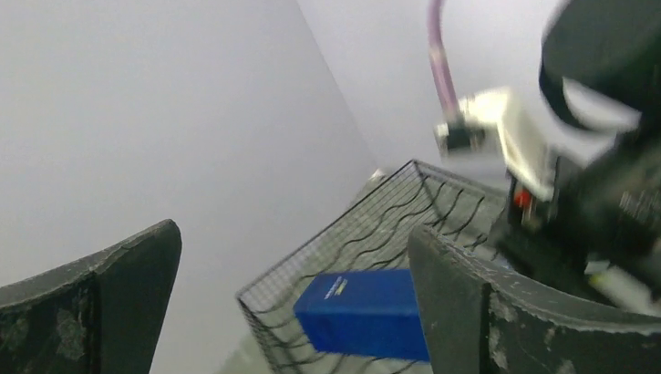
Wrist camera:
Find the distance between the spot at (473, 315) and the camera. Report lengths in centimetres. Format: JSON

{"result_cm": 9.3}

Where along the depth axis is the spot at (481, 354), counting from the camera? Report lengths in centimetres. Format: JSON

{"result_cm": 8.9}

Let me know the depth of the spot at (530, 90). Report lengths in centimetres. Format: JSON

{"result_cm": 65.6}

